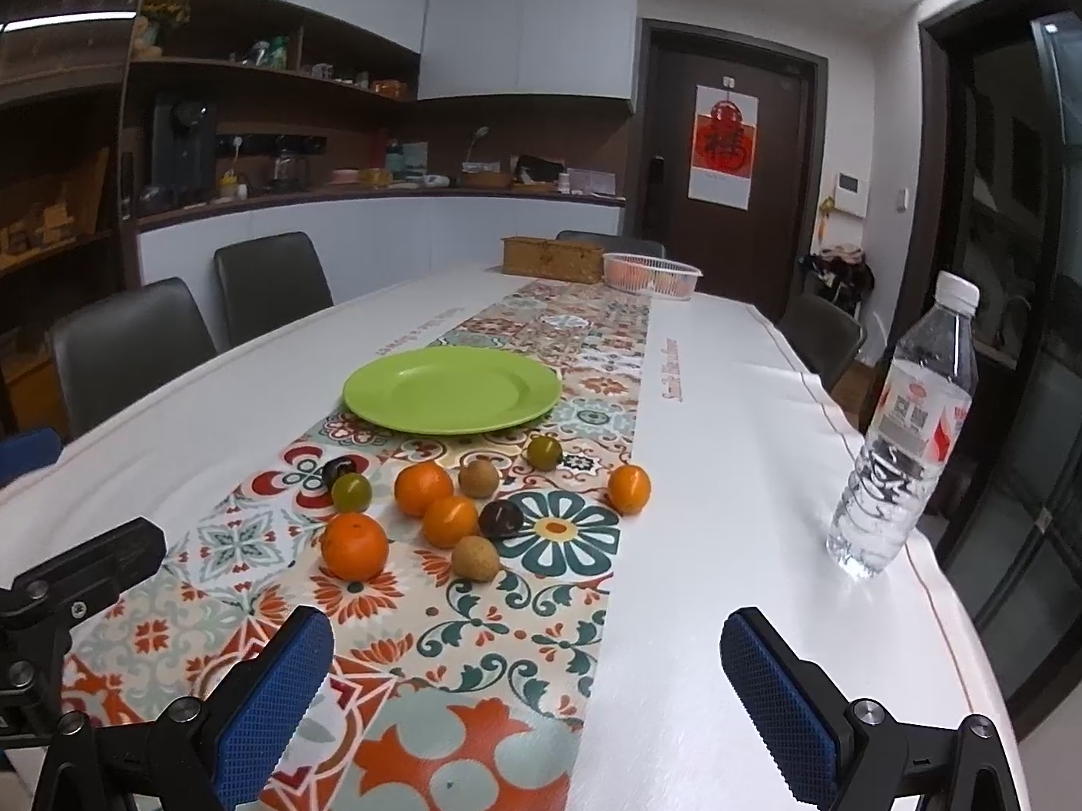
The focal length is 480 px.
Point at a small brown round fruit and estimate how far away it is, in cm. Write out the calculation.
Position in the image: (475, 561)
Opposite edges: (451, 559), (499, 559)
Apparent span = 499 - 451 = 48 px
Real span ≈ 2.8 cm
Distance = focal length × real span / apparent span = 480 × 2.8 / 48 = 28.0 cm
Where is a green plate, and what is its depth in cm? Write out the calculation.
Position in the image: (449, 388)
Opposite edges: (343, 390), (560, 390)
Apparent span = 560 - 343 = 217 px
Real span ≈ 21.7 cm
Distance = focal length × real span / apparent span = 480 × 21.7 / 217 = 48.0 cm
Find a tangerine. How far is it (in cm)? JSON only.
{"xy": [351, 541], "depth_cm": 25.0}
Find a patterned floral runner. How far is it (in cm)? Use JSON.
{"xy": [411, 804], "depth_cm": 15.6}
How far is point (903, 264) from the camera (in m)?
1.366
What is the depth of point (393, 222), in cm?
173.7
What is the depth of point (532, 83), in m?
1.603
